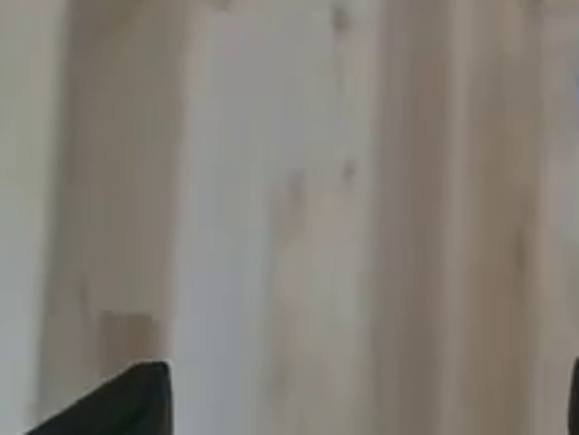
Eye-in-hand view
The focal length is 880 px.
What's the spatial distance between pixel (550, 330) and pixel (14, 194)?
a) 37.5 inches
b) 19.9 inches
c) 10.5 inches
c)
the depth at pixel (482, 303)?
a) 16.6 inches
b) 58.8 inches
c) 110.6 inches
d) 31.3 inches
a)
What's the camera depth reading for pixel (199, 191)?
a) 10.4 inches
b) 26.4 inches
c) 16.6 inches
c)
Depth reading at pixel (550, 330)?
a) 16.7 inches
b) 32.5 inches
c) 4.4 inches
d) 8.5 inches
a)
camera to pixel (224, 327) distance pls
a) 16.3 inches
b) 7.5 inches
a)
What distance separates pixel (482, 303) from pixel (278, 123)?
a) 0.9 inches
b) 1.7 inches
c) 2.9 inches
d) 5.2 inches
d)
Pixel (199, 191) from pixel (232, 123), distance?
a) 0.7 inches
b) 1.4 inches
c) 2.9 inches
b)
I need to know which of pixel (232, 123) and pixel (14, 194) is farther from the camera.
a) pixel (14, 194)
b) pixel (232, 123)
b)
